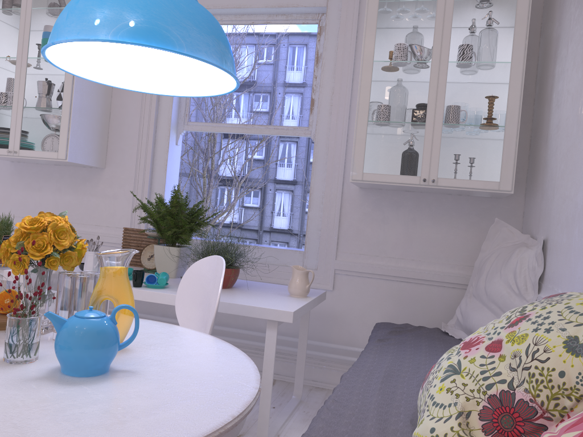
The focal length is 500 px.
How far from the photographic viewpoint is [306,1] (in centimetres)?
324

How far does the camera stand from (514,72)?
2512 mm

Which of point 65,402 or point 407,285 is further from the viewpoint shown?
point 407,285

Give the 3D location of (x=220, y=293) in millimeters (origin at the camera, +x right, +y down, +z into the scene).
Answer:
(-249, 261, 1757)

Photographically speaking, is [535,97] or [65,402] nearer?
[65,402]

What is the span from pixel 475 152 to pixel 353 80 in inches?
37.1

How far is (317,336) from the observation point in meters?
3.15

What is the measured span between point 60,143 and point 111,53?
173 cm

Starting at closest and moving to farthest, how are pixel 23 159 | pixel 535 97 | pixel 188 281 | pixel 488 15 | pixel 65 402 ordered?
pixel 65 402 → pixel 188 281 → pixel 488 15 → pixel 535 97 → pixel 23 159

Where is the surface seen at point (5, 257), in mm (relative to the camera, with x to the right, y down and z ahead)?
(-769, 105, 1360)

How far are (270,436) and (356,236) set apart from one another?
1.29 m

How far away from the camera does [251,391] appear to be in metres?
1.12

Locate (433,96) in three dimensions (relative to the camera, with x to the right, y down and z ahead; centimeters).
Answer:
(73, -63, 261)

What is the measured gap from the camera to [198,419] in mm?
948

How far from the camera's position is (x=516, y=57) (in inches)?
98.8

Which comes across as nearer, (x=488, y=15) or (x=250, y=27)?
(x=488, y=15)

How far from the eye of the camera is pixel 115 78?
5.68 feet

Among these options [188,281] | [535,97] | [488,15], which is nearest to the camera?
[188,281]

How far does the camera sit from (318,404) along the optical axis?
2.79 m

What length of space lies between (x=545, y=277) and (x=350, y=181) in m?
1.05

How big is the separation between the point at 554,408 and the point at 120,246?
307 cm

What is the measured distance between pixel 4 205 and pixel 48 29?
4.51ft

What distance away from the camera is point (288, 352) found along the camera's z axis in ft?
10.5
